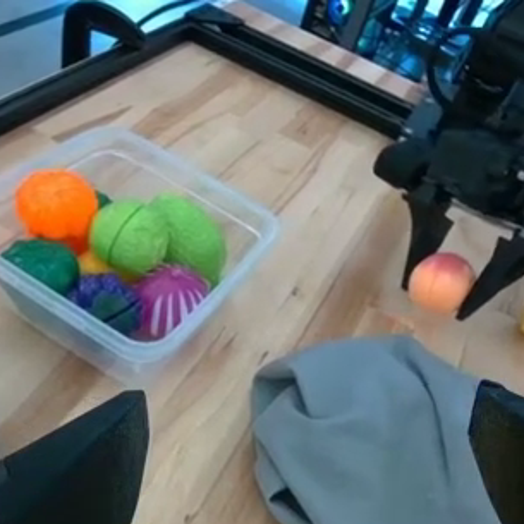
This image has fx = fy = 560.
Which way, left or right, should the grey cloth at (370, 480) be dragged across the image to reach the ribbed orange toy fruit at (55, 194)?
Left

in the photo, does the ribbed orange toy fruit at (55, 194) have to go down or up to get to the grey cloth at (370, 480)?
Down

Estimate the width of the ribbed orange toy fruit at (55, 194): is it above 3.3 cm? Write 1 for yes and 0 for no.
1

